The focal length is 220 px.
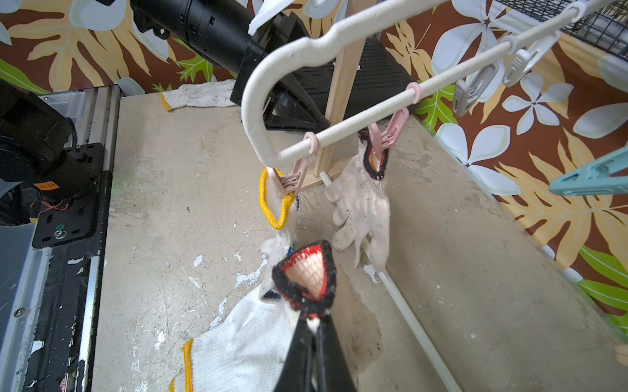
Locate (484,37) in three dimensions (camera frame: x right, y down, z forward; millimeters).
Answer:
(349, -299, 444)

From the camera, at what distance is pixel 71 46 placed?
46.6 cm

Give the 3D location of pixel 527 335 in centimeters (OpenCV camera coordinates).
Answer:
(32.1, 19.6, 32.9)

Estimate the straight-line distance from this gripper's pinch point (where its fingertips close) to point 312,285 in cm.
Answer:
1.4

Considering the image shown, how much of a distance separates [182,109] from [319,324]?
0.596m

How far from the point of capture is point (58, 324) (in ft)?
0.922

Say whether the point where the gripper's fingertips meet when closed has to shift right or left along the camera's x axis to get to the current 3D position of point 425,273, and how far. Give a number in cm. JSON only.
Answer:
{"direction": "right", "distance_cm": 18.7}

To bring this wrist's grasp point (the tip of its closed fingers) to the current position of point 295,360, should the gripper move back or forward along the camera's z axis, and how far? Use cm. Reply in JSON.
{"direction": "back", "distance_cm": 2.9}

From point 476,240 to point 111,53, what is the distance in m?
0.861

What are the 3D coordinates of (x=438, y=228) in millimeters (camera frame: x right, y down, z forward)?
(239, 58, 417)

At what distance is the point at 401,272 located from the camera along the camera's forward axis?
0.363m

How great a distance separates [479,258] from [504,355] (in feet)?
0.449

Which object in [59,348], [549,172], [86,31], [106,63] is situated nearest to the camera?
[59,348]

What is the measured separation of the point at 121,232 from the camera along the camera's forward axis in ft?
1.160

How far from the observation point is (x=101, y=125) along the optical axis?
1.548 ft

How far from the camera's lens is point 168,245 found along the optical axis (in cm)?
35.0

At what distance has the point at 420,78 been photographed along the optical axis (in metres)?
0.603

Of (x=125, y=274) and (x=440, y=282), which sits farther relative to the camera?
(x=440, y=282)

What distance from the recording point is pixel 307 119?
237 millimetres

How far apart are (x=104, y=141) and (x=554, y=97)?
0.844 m

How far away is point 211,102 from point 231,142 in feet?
0.461

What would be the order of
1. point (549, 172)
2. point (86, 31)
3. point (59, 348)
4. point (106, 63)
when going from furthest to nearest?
point (106, 63) > point (86, 31) > point (549, 172) > point (59, 348)

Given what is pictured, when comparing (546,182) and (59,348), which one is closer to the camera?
(59,348)

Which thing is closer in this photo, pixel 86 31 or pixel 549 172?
pixel 549 172

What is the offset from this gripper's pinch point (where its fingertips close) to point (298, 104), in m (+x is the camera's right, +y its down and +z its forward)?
(-0.014, -0.134, 0.120)

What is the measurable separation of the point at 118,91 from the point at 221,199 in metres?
0.426

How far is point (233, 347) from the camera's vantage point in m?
0.262
